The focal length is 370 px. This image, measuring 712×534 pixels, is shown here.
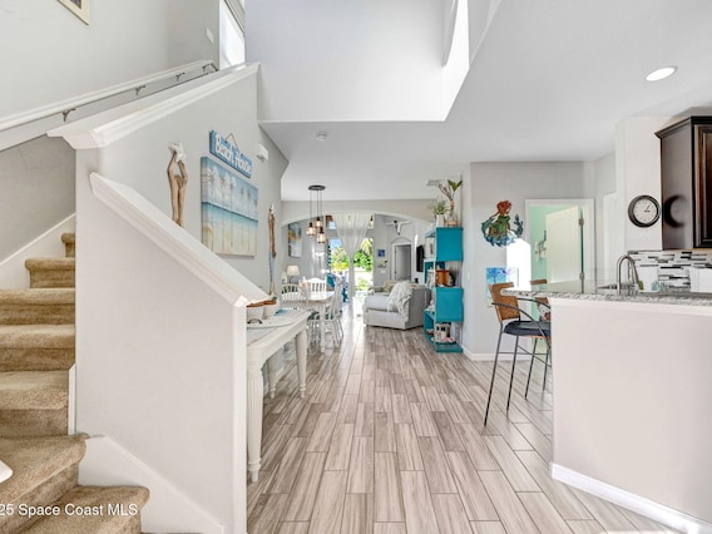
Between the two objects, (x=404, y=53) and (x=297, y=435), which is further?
(x=404, y=53)

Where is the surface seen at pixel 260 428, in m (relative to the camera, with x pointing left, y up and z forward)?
(0.54, -0.91, 2.09)

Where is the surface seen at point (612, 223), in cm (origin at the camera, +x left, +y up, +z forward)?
(-323, 54, 448)

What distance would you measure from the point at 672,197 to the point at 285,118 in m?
3.67

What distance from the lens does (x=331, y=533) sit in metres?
1.64

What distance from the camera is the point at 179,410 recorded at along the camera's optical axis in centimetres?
146

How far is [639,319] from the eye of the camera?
1.75m

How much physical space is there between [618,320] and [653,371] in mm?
271

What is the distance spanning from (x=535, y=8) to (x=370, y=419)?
288cm

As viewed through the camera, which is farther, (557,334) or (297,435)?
(297,435)

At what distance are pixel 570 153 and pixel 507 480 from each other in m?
3.97

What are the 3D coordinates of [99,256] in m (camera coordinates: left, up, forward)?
(1.02, 0.04, 1.50)

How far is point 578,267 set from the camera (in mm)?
4831

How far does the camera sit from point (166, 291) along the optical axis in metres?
1.47

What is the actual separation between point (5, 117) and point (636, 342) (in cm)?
355

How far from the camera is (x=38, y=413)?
4.90 feet

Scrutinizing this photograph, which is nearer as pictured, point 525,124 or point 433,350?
point 525,124

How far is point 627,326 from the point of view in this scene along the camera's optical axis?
178cm

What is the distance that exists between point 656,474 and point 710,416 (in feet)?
1.23

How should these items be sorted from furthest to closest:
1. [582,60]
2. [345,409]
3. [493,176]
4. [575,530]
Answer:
[493,176] > [345,409] > [582,60] > [575,530]

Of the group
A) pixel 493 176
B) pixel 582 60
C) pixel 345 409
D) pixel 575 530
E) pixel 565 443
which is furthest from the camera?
pixel 493 176

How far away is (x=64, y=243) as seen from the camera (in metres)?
2.62

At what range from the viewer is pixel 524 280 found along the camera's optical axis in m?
4.83
